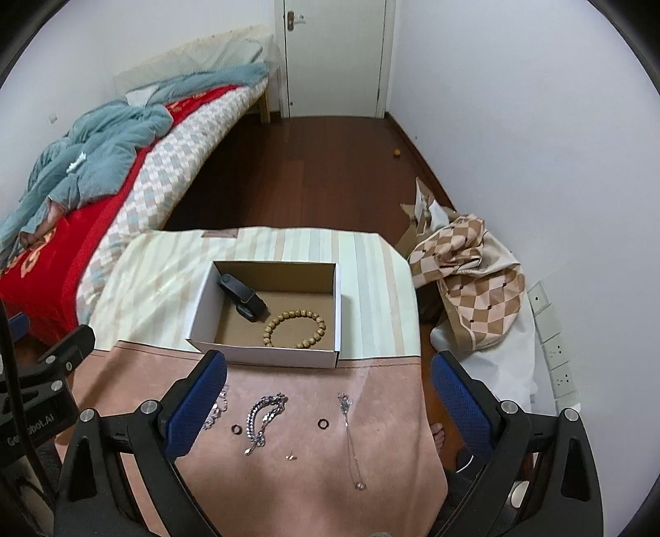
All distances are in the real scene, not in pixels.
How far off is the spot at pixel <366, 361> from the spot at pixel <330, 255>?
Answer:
approximately 183 mm
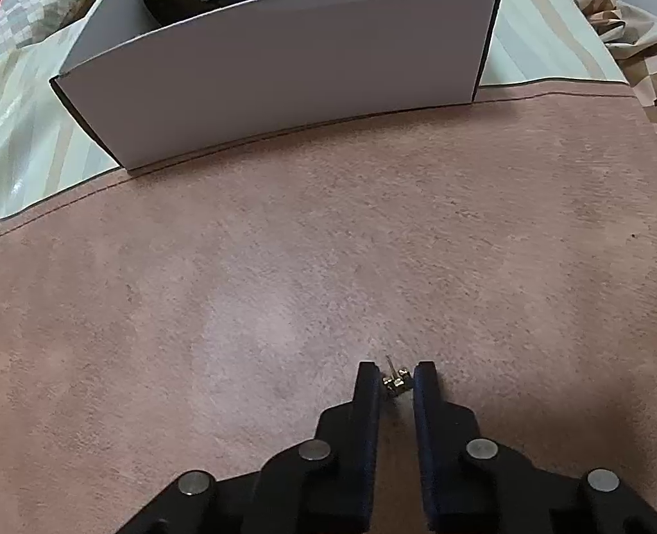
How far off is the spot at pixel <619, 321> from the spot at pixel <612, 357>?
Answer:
approximately 15 mm
